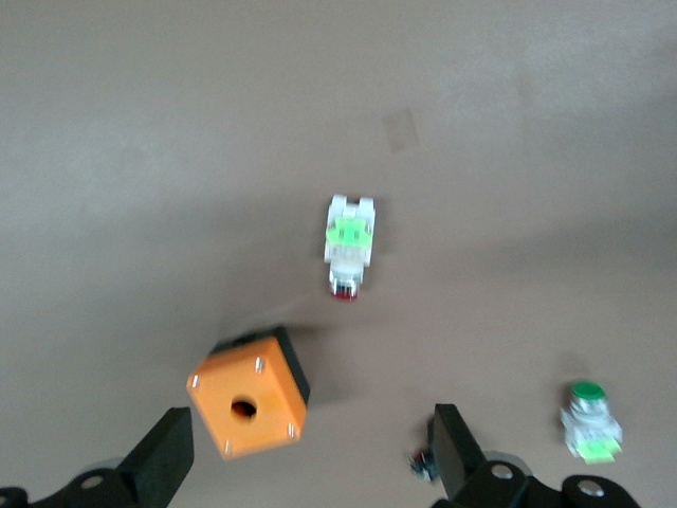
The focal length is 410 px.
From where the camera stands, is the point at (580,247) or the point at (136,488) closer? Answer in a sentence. From the camera's viewpoint, the closer of the point at (580,247) and the point at (136,488) is the point at (136,488).
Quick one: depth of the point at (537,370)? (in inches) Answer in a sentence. Along the camera's viewing axis, the point at (537,370) is 14.7in out.
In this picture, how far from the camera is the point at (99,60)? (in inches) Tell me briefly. The camera is separated from the point at (99,60) by 12.8in.
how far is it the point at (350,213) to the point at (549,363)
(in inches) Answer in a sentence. In the real scene, the point at (350,213) and the point at (549,363) are separated by 9.0in, point to point.
